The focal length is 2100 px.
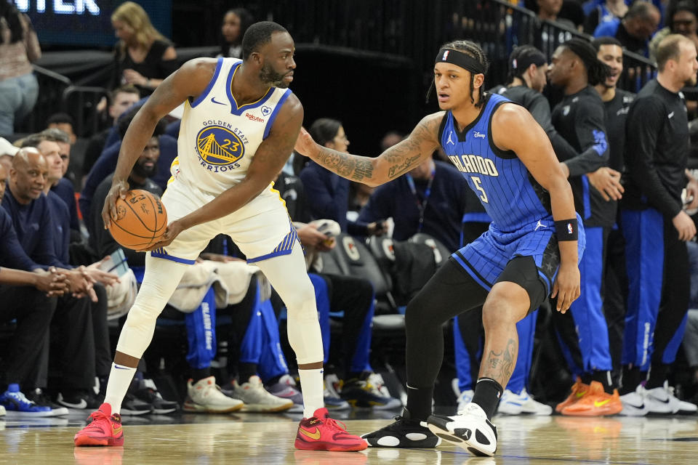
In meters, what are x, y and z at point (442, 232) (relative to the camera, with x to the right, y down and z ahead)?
(0.75, 0.00, 16.91)

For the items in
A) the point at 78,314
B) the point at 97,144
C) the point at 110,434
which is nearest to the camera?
the point at 110,434

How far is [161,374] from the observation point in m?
14.7

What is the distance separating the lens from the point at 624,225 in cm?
1548

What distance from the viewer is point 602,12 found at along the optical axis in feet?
76.2

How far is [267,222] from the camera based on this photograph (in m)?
9.70

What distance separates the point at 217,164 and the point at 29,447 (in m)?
1.55

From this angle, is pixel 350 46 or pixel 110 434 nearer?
pixel 110 434

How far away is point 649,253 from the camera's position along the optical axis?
49.5 feet

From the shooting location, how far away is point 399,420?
10130mm

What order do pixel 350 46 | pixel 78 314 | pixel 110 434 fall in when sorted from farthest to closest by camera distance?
pixel 350 46 > pixel 78 314 > pixel 110 434

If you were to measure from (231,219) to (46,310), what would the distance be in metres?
3.48

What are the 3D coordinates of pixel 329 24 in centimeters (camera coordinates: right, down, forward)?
(-22, -242, 2429)

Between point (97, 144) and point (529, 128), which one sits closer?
point (529, 128)

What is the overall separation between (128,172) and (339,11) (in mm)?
15094

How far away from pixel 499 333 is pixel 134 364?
1672 mm

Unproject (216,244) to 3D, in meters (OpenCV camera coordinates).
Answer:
(-0.95, 0.09, 14.97)

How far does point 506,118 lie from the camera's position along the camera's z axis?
9.48 meters

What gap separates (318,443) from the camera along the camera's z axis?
30.9 feet

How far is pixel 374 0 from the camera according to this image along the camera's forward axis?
24.3m

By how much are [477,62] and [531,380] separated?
283 inches

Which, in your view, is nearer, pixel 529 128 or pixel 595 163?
pixel 529 128

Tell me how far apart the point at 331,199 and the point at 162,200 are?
675 centimetres
